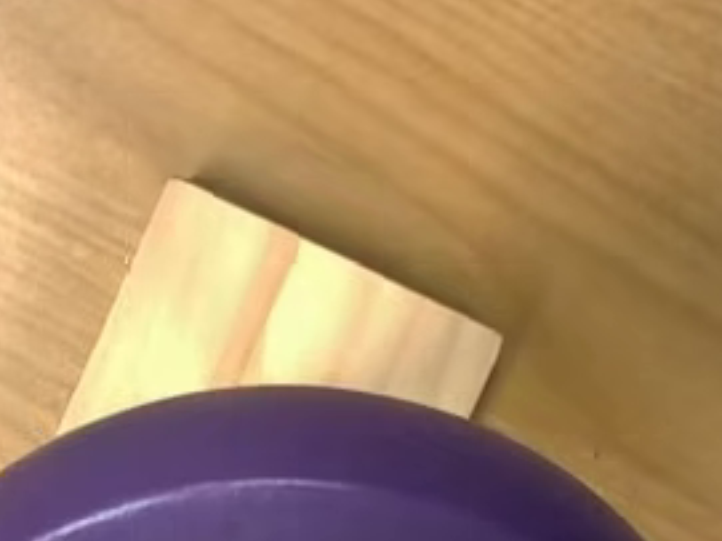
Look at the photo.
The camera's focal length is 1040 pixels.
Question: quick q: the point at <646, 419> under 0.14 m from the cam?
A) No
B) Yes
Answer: A

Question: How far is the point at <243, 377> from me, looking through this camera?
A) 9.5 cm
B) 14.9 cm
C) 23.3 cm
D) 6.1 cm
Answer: C

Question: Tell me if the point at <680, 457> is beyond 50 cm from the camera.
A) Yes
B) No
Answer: B

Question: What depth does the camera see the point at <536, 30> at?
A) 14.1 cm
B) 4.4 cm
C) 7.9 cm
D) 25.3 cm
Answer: D

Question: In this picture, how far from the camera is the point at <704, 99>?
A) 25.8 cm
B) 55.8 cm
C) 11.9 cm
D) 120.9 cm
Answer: A

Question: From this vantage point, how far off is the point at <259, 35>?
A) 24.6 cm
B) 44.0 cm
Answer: A

